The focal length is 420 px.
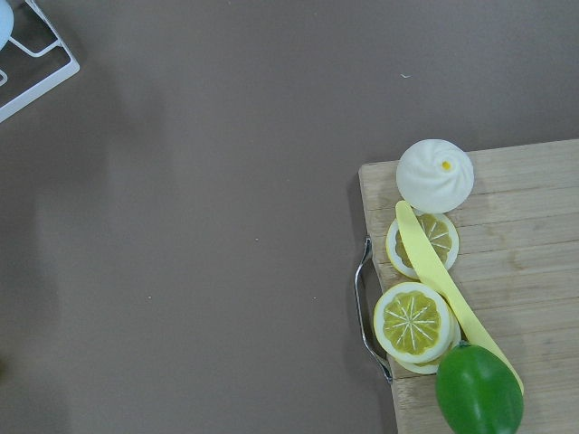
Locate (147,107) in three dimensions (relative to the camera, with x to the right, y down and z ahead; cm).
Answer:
(-13.0, -10.2, 38.2)

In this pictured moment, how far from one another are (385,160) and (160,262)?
214 millimetres

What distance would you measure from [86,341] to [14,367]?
0.204ft

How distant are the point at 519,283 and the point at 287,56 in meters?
0.280

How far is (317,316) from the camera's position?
1.142 feet

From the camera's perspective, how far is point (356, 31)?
39.3cm

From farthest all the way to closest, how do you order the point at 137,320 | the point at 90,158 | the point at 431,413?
1. the point at 90,158
2. the point at 137,320
3. the point at 431,413

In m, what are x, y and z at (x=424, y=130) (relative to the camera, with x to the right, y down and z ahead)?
(0.120, -0.079, 0.375)

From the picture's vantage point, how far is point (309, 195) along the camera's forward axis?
36.6 centimetres

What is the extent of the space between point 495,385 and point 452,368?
28mm

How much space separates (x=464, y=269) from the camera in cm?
34.0

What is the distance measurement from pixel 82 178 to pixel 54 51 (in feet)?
0.408

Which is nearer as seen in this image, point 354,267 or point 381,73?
point 354,267

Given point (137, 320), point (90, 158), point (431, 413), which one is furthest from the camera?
point (90, 158)

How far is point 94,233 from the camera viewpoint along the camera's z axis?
362 mm

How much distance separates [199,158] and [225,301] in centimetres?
12.7

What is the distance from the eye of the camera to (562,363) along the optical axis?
1.072ft

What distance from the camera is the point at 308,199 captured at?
365mm

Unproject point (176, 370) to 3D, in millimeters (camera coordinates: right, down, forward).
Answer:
(-92, 122, 341)

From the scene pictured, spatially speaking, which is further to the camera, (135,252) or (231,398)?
(135,252)

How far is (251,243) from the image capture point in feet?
1.178

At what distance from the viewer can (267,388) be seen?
33.8cm

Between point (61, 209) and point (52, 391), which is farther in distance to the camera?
point (61, 209)
